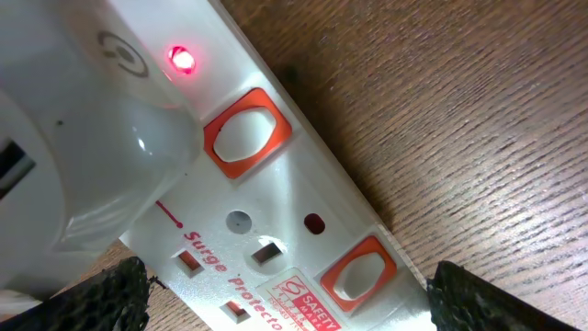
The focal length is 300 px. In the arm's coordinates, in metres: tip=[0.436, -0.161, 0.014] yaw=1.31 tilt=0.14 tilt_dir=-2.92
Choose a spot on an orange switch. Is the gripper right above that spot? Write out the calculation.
Orange switch: pixel (246, 134)
Where the gripper would land: (290, 274)
Gap right in the image: about -0.011 m
Gap up in the image: about 0.047 m
Image right, in the arm's axes = (cos(yaw), sin(yaw)) = (cos(1.31), sin(1.31)) = (0.258, 0.966)
Image up, in the arm's axes = (-sin(yaw), cos(yaw)) = (-0.966, 0.258)
Move = gap right * image right + gap up * image up = -0.011 * (0.258, 0.966) + 0.047 * (-0.966, 0.258) = (-0.048, 0.002) m
Goal = tip + move = (0.436, -0.161) + (-0.048, 0.002) = (0.388, -0.159) m
Length of the move = sqrt((-0.048)^2 + 0.002^2) = 0.048 m
Lined up (within 0.02 m)? 0.048 >= 0.02, so no
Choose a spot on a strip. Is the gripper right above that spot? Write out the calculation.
Strip: pixel (276, 239)
Where the gripper would land: (290, 274)
Gap right in the image: about -0.004 m
Gap up in the image: about 0.015 m
Image right, in the arm's axes = (cos(yaw), sin(yaw)) = (cos(1.31), sin(1.31)) = (0.258, 0.966)
Image up, in the arm's axes = (-sin(yaw), cos(yaw)) = (-0.966, 0.258)
Move = gap right * image right + gap up * image up = -0.004 * (0.258, 0.966) + 0.015 * (-0.966, 0.258) = (-0.016, 0.000) m
Goal = tip + move = (0.436, -0.161) + (-0.016, 0.000) = (0.420, -0.161) m
Length of the move = sqrt((-0.016)^2 + 0.000^2) = 0.016 m
Lined up (within 0.02 m)? 0.016 < 0.02, so yes
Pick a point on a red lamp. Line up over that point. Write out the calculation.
Red lamp: pixel (181, 60)
Where the gripper would land: (290, 274)
Gap right in the image: about -0.026 m
Gap up in the image: about 0.064 m
Image right, in the arm's axes = (cos(yaw), sin(yaw)) = (cos(1.31), sin(1.31)) = (0.258, 0.966)
Image up, in the arm's axes = (-sin(yaw), cos(yaw)) = (-0.966, 0.258)
Move = gap right * image right + gap up * image up = -0.026 * (0.258, 0.966) + 0.064 * (-0.966, 0.258) = (-0.069, -0.009) m
Goal = tip + move = (0.436, -0.161) + (-0.069, -0.009) = (0.367, -0.170) m
Length of the move = sqrt((-0.069)^2 + (-0.009)^2) = 0.070 m
Already lined up (within 0.02 m)? 0.070 >= 0.02, so no
